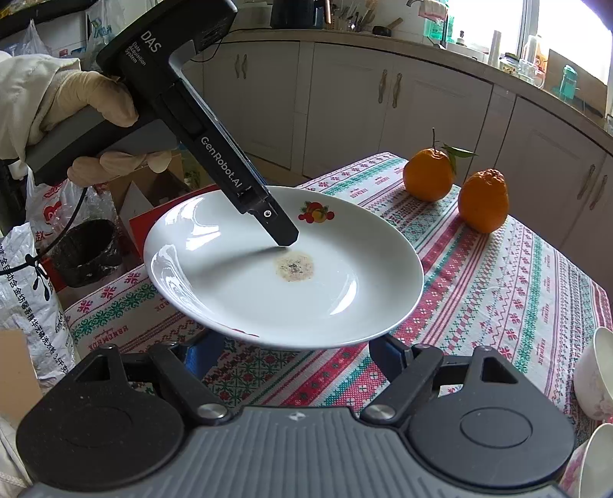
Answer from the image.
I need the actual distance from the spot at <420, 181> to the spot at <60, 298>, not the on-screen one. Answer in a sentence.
The spot at <60, 298> lies at a distance from the spot at <420, 181> of about 103.6cm.

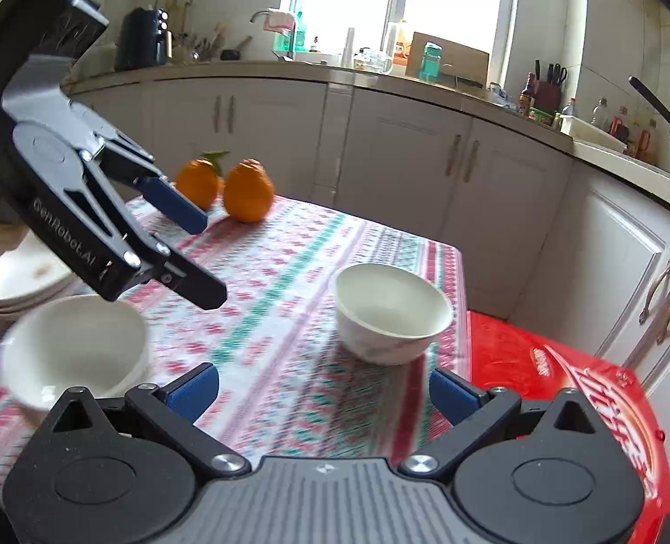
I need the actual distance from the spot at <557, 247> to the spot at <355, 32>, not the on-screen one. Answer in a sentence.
The spot at <355, 32> lies at a distance from the spot at <557, 247> of about 118.3cm.

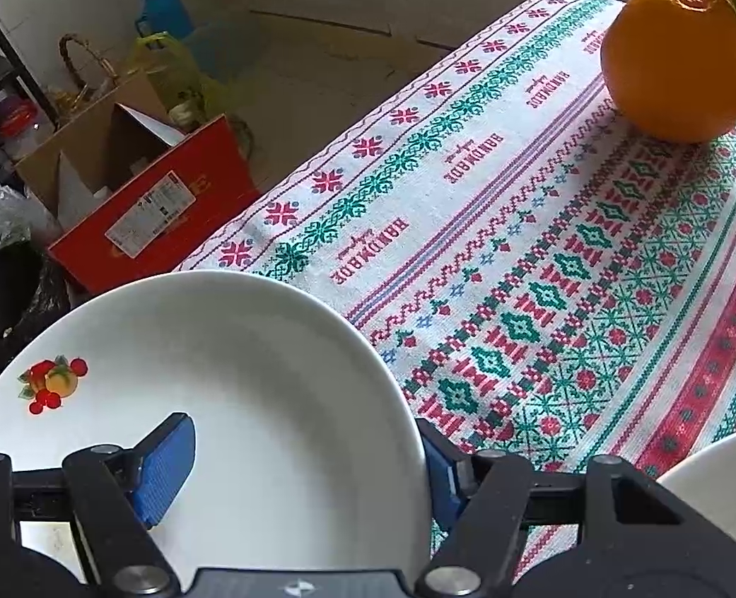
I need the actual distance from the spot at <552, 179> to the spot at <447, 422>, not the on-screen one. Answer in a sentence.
The spot at <447, 422> lies at a distance from the spot at <552, 179> of about 11.9cm.

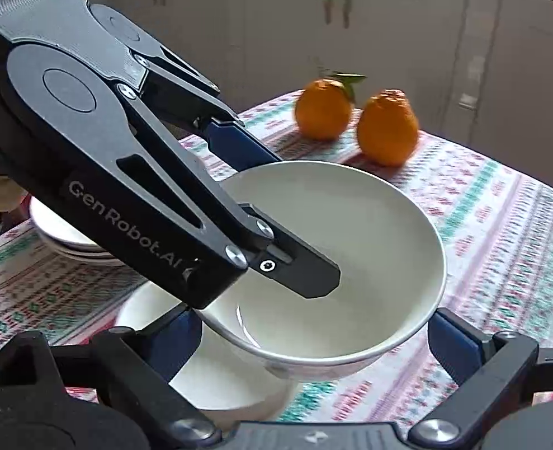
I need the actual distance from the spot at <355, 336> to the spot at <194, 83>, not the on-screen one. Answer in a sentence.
The spot at <194, 83> lies at a distance from the spot at <355, 336> of about 14.0cm.

